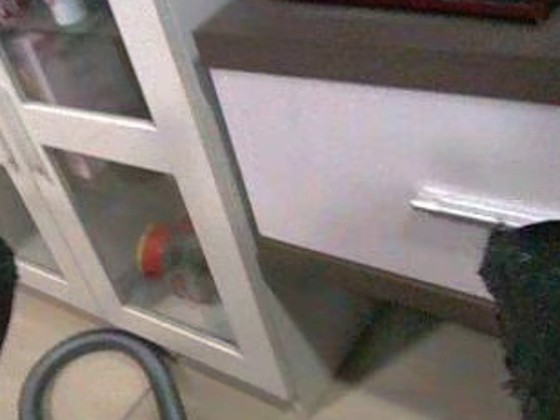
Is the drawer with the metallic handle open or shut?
The drawer is shut.
Distance, the white drawer at (x=493, y=211) to the spot at pixel (x=453, y=108)?
~0.083 m
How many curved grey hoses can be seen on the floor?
There is one curved grey hose on the floor.
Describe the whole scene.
A white-framed cabinet with glass panels stands on the left, with a jar-like item with a red and orange end behind the lower glass. To its right is a unit with a white front and a dark grey-brown top. A curved grey hose lies on the light tiled floor, and dark, rough-edged shapes show at the left and right edges of the photo.
